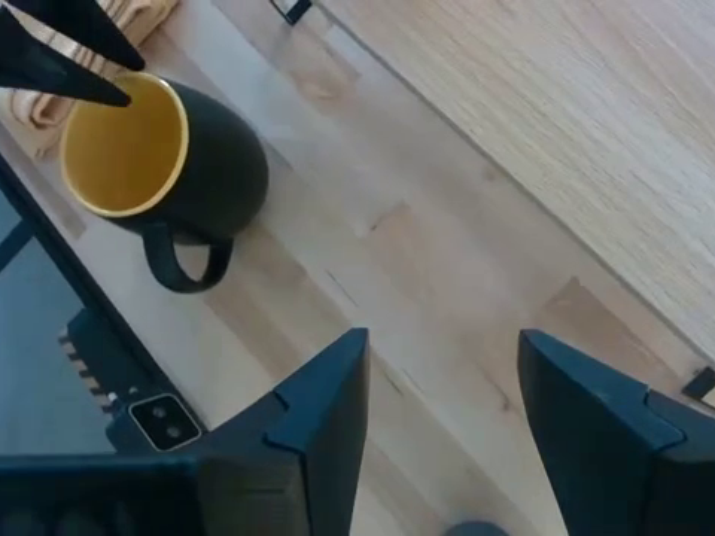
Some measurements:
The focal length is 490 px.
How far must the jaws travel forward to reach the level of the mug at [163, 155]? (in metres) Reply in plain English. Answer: The gripper's remaining advance to be level with the mug at [163, 155] is 0.228 m.
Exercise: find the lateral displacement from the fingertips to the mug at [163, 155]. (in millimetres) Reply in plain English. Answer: With respect to the gripper tips, the lateral displacement of the mug at [163, 155] is 175 mm to the left.
